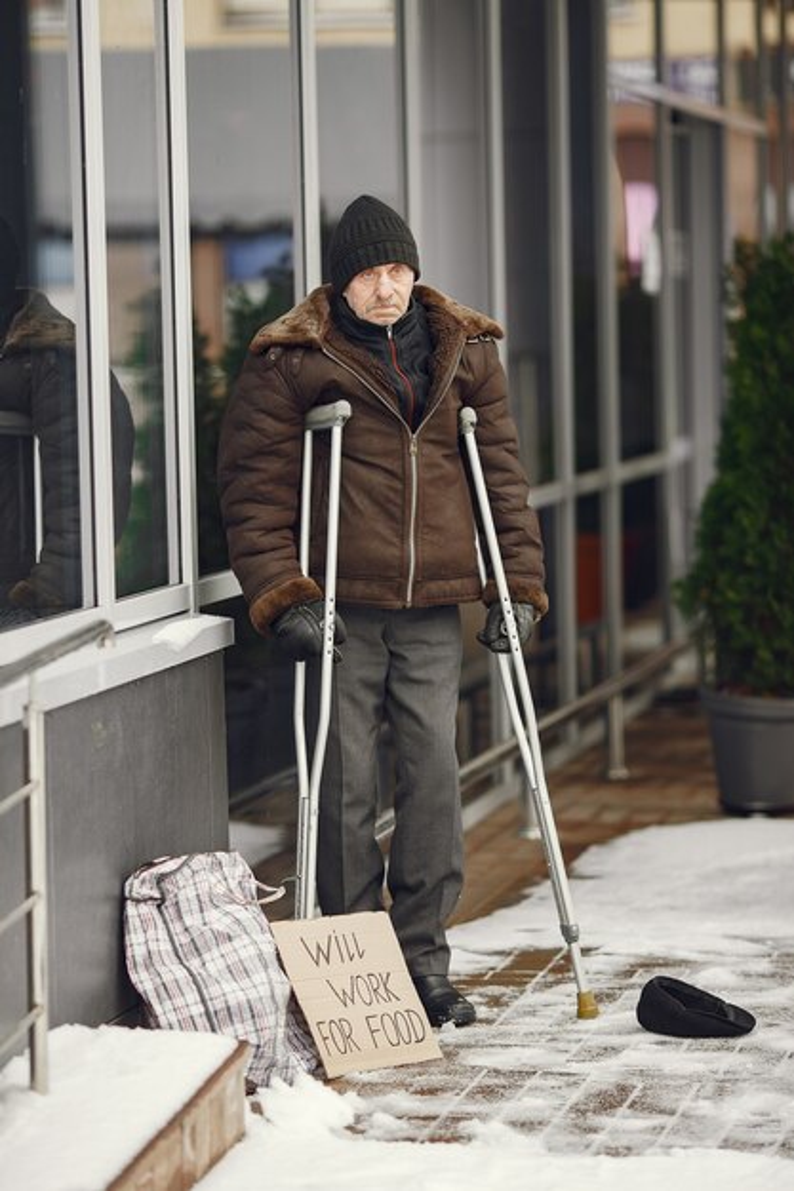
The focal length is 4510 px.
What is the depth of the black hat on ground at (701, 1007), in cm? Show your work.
Endpoints: (638, 999), (753, 1030)
Real size ≈ 27.3 cm
Apparent size = √((753 − 638)² + (1030 − 999)²) = 119 px
Distance from the camera = focal length × real size / apparent size = 4510 × 27.3 / 119 = 1034.6 cm
